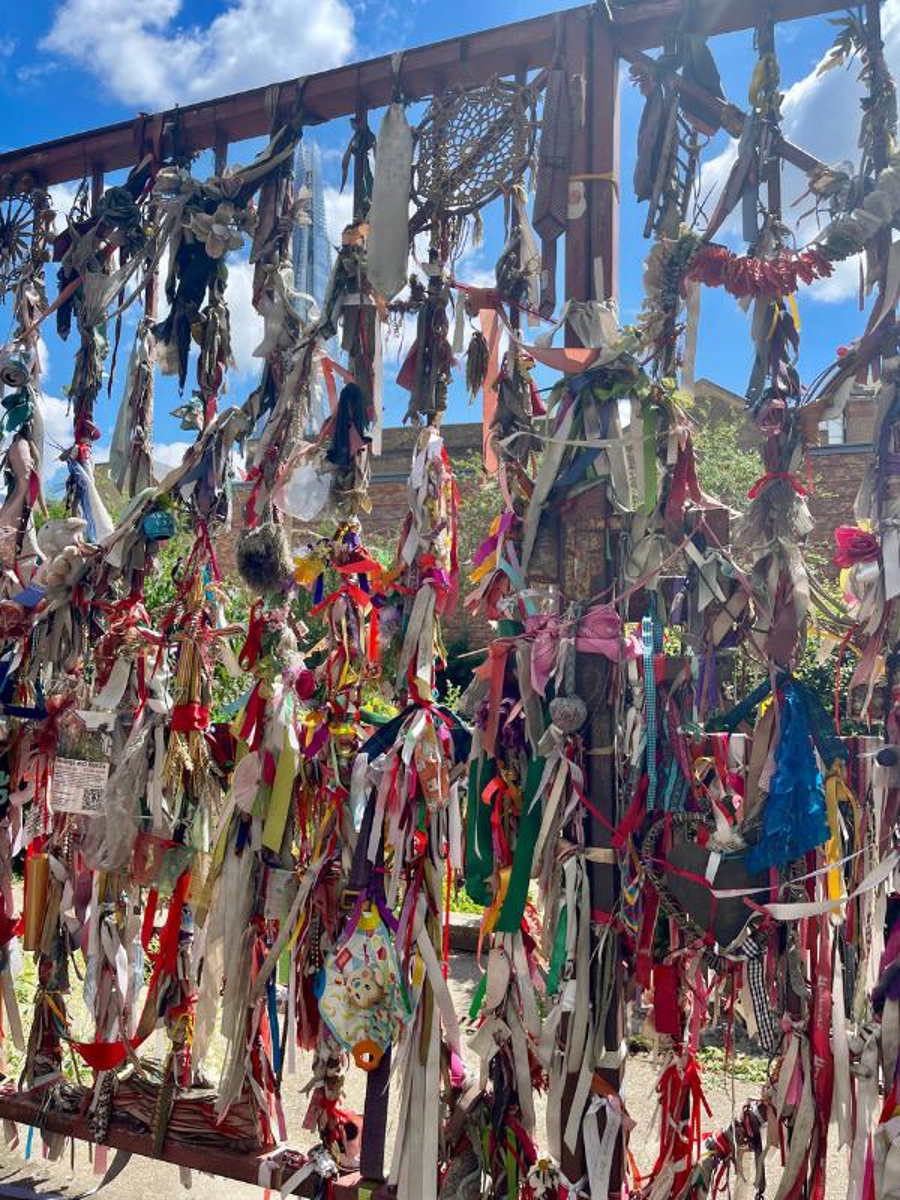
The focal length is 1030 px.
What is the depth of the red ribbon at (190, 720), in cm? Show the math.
Opposite edges: (170, 718), (210, 718)
Physical size ≈ 8.3 cm
Size in pixels = 210 - 170 = 40 px
Depth = focal length × physical size / size in pixels = 1030 × 8.3 / 40 = 213.7 cm
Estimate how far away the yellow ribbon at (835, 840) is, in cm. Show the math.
Opposite edges: (839, 767), (837, 911)
Physical size ≈ 23.6 cm
Size in pixels = √((839 - 837)² + (911 - 767)²) = 144 px
Depth = focal length × physical size / size in pixels = 1030 × 23.6 / 144 = 168.8 cm
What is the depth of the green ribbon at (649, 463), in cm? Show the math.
Opposite edges: (649, 404), (651, 511)
Physical size ≈ 18.2 cm
Size in pixels = √((651 - 649)² + (511 - 404)²) = 107 px
Depth = focal length × physical size / size in pixels = 1030 × 18.2 / 107 = 175.2 cm
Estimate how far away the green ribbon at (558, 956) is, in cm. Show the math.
Opposite edges: (566, 905), (552, 996)
Physical size ≈ 15.8 cm
Size in pixels = √((566 - 552)² + (996 - 905)²) = 92 px
Depth = focal length × physical size / size in pixels = 1030 × 15.8 / 92 = 176.9 cm
